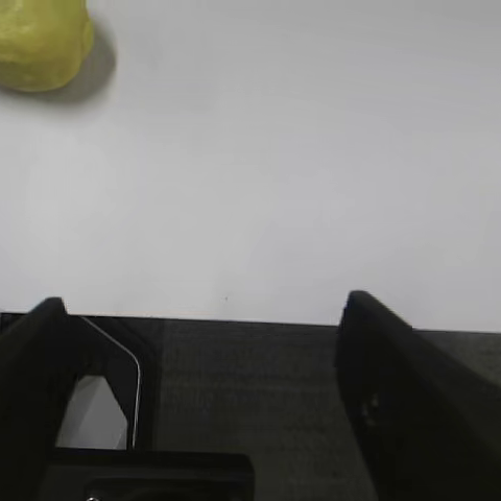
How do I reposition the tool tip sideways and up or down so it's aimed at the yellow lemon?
9.6 centimetres to the left / 5.4 centimetres up
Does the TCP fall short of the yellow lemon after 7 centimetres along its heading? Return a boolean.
true
